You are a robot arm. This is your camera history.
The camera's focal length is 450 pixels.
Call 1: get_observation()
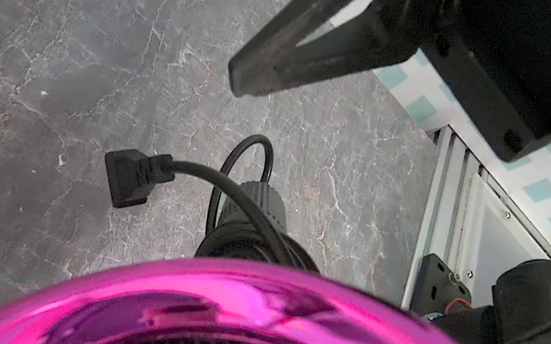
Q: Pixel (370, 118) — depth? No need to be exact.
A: Roughly 55 cm.
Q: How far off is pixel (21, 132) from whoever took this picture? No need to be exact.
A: Close to 27 cm.
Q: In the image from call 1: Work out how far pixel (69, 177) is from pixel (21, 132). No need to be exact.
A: Close to 4 cm.
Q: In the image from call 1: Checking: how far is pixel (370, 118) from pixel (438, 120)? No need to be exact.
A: That's roughly 15 cm.
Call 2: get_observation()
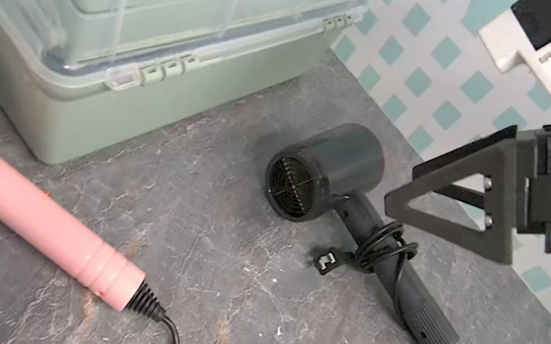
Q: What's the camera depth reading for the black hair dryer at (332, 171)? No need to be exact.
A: 44 cm from the camera.
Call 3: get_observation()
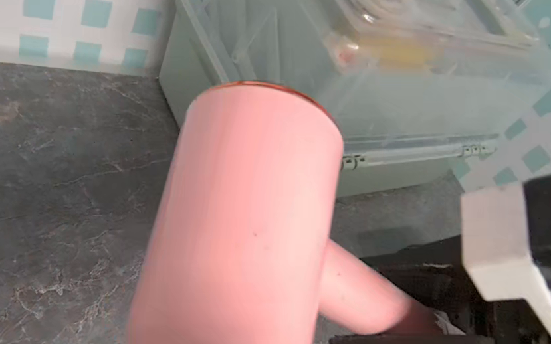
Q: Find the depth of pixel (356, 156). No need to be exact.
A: Roughly 45 cm.
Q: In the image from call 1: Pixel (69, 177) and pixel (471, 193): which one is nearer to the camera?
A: That would be pixel (69, 177).
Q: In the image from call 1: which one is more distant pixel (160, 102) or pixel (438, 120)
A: That would be pixel (438, 120).
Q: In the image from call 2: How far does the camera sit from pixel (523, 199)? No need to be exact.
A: 29 cm from the camera.
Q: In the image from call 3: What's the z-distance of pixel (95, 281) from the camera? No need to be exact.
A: Depth: 34 cm.
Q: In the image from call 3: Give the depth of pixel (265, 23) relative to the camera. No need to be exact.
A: 39 cm.
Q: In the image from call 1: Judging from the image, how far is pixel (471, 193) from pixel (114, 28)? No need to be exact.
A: They're about 47 cm apart.
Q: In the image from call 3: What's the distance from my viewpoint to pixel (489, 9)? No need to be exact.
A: Close to 56 cm.
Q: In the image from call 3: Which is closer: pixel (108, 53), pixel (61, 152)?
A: Pixel (61, 152) is in front.
